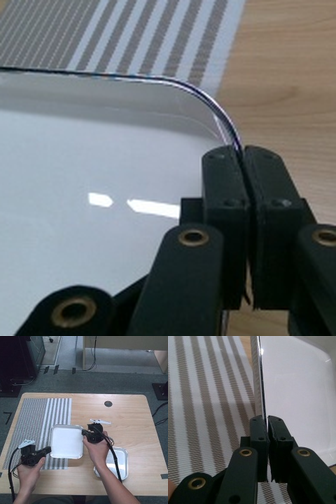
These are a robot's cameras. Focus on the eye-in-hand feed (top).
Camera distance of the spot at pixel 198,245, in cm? 6.8 centimetres.
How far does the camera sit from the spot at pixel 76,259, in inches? 6.2 inches.
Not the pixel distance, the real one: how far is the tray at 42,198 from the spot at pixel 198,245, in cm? 11.8 centimetres.
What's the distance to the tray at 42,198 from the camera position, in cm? 17.0 centimetres.
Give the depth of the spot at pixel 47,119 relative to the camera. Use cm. 17.5 centimetres.
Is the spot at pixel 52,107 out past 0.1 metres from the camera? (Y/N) Y.
